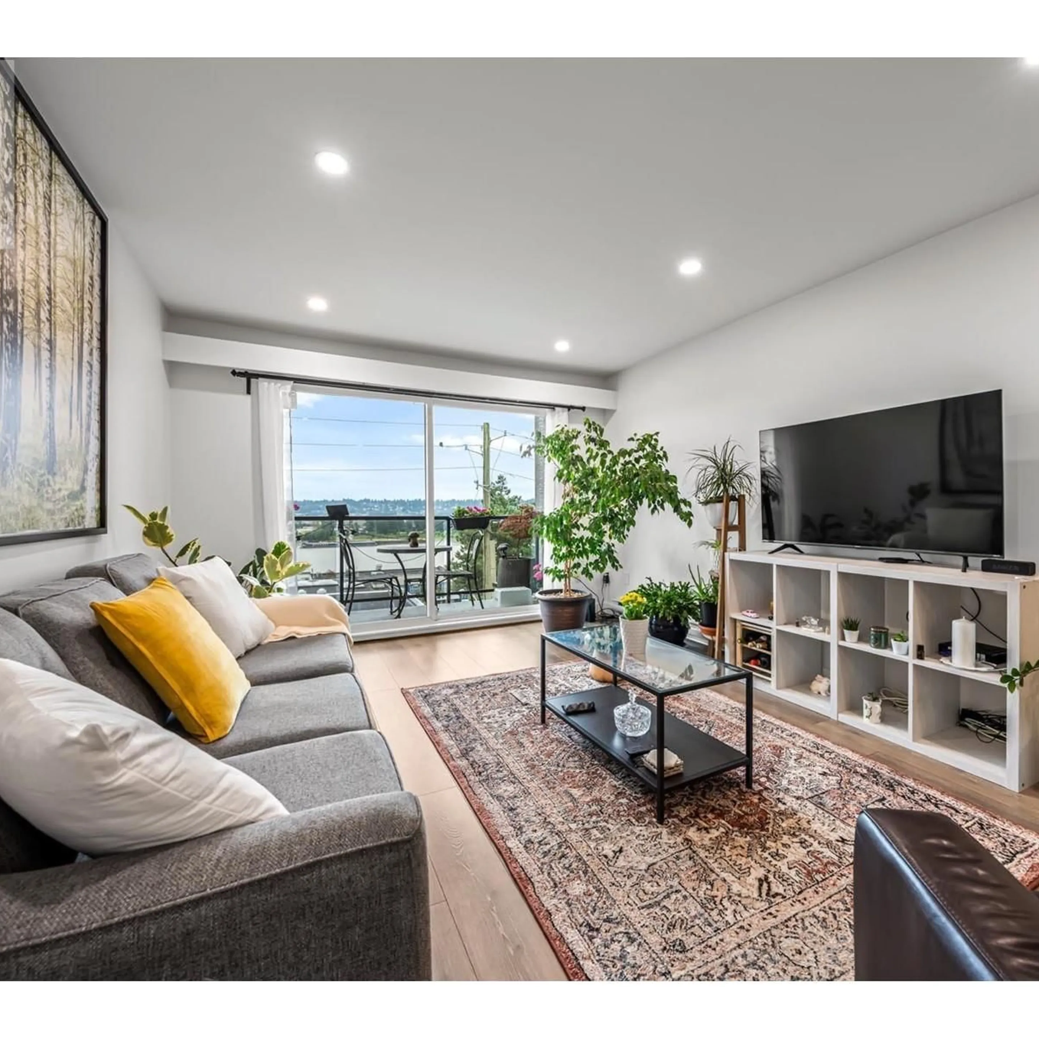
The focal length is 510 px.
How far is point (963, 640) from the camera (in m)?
2.09
